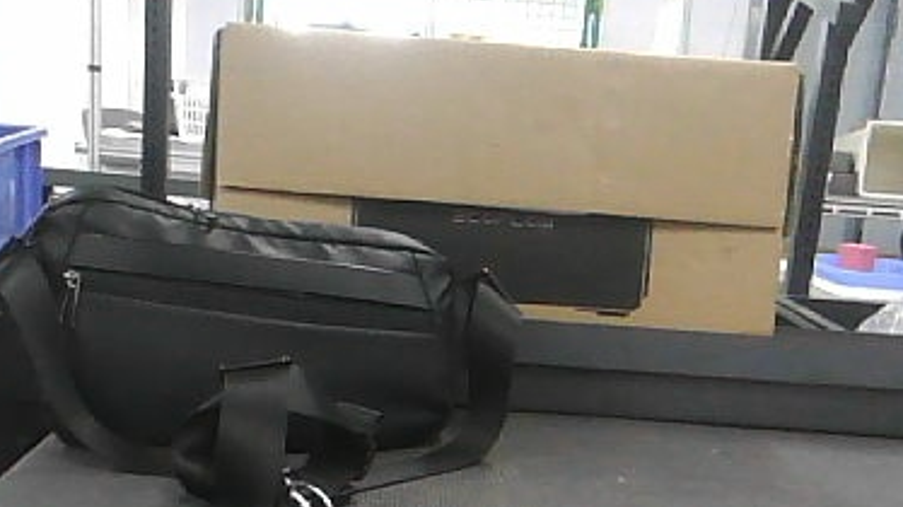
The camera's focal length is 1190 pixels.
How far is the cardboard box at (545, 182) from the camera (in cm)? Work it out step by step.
Physical size ≈ 45.5 cm
Edges: (207, 157), (785, 200)
Size in pixels = √((785 - 207)² + (200 - 157)²) = 580 px
Distance = focal length × physical size / size in pixels = 1190 × 45.5 / 580 = 93.4 cm
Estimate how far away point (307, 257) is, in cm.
80.6
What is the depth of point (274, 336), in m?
0.79
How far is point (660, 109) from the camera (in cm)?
92.3
